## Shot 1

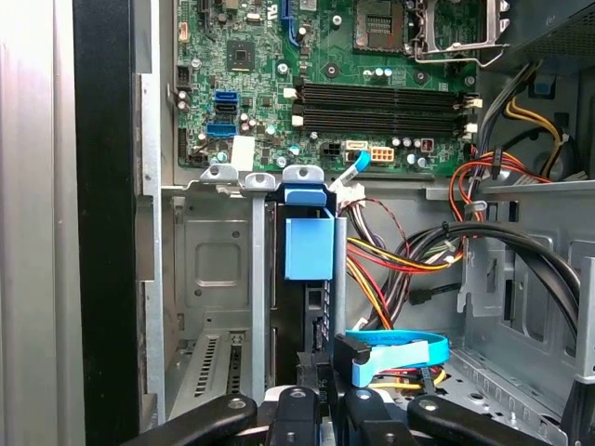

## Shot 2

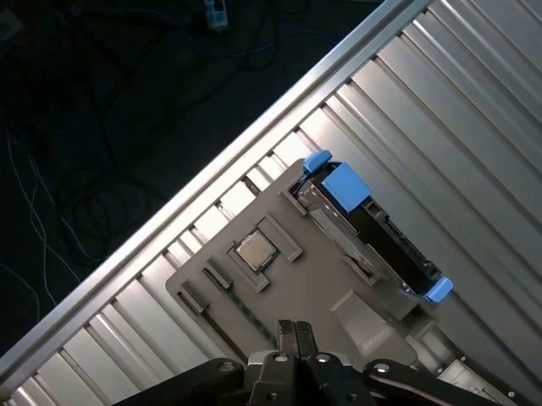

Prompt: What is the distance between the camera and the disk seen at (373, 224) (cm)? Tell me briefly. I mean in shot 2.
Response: Around 21.1 cm.

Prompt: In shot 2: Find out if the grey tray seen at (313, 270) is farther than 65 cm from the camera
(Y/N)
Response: N.

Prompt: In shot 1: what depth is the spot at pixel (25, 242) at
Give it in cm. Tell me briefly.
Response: About 28.8 cm.

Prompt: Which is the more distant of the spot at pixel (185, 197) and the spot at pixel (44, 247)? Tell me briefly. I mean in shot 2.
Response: The spot at pixel (44, 247) is the farther one.

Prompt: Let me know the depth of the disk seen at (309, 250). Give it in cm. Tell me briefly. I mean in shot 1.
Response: It's roughly 15.5 cm from the lens.

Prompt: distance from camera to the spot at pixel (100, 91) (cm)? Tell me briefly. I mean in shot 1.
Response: About 12.6 cm from the camera.

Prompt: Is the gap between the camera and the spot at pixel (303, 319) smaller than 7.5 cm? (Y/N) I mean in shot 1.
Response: N.

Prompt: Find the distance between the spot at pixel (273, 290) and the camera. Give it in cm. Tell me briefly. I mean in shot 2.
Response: 35.6 cm, roughly.

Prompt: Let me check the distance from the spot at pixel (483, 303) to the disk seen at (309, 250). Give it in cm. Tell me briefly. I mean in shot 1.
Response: roughly 18.9 cm

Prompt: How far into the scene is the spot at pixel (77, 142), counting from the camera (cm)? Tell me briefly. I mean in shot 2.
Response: Looks like 121.4 cm.

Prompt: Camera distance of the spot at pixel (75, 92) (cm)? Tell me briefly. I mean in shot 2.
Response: That's 121.6 cm.

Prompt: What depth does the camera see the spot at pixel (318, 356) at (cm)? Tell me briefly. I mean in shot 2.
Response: Its depth is about 11.4 cm.

